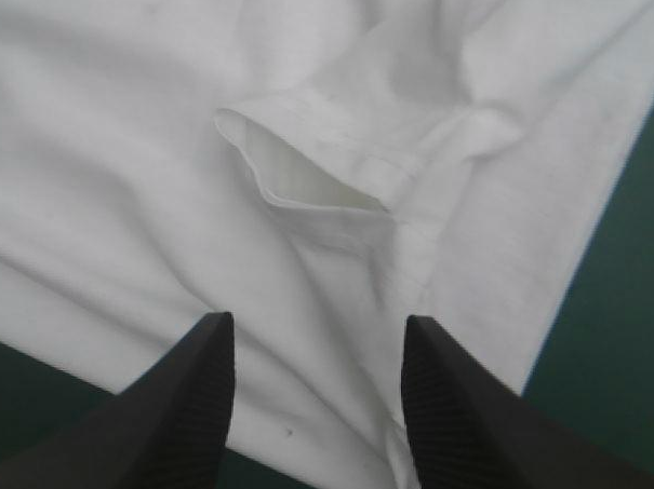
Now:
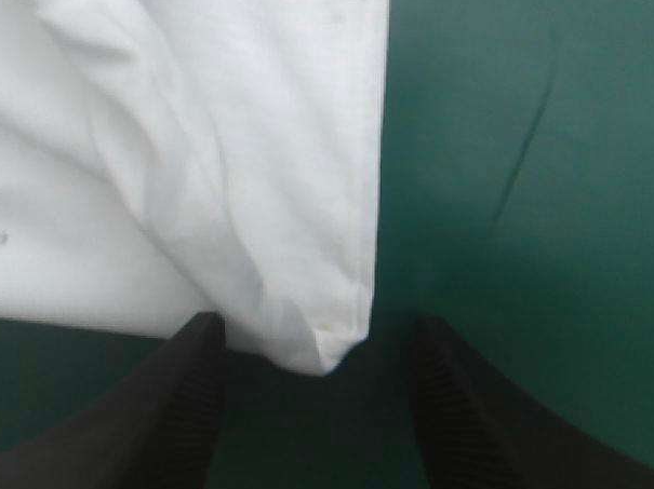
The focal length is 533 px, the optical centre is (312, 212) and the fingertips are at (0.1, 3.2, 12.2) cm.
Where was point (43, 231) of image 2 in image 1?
[312, 435]
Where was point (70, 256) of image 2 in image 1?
[321, 450]
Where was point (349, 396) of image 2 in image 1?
out of view
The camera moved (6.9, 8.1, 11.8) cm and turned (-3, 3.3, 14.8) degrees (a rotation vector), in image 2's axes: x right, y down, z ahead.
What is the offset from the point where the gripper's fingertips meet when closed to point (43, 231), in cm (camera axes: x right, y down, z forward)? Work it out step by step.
Match in image 1: (312, 435)
Lens distortion: small
Without the rotation = (312, 435) rotated by (3, -3.3, -14.8) degrees = (334, 400)
Disparity in x = 334 - 43 = 291 px
Pixels from centre = 334 - 312 = 22 px
Depth = (focal length * move right - pixels from centre * move ahead) / disparity = (533 * 6.9 - 22 * 11.8) / 291 = (3677.7 - 259.6) / 291 = 3418.1 / 291 = 11.7 cm
Right of the camera = (x - centre x) * depth / focal length = (43 - 312) * 11.7 / 533 = -5.9 cm
Down from the camera = (y - centre y) * depth / focal length = (231 - 212) * 11.7 / 533 = 0.4 cm
From the fingertips = (right, down, depth) - fingertips = (-5.9, 0.4, 11.7) - (0.1, 3.2, 12.2) = (-6.0, -2.8, -0.5) cm
If I closed now, would that point be between the fingertips? no
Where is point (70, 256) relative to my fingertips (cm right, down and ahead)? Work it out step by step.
Match in image 1: (321, 450)
Lens distortion: small
Without the rotation = (321, 450) rotated by (3, -3.3, -14.8) degrees = (346, 411)
Disparity in x = 346 - 70 = 276 px
Pixels from centre = 346 - 312 = 34 px
Depth = (focal length * move right - pixels from centre * move ahead) / disparity = (533 * 6.9 - 34 * 11.8) / 276 = (3677.7 - 401.2) / 276 = 3276.5 / 276 = 11.9 cm
Right of the camera = (x - centre x) * depth / focal length = (70 - 312) * 11.9 / 533 = -5.4 cm
Down from the camera = (y - centre y) * depth / focal length = (256 - 212) * 11.9 / 533 = 1.0 cm
From the fingertips = (right, down, depth) - fingertips = (-5.4, 1.0, 11.9) - (0.1, 3.2, 12.2) = (-5.5, -2.2, -0.3) cm
If I closed now, would that point be between the fingertips? no
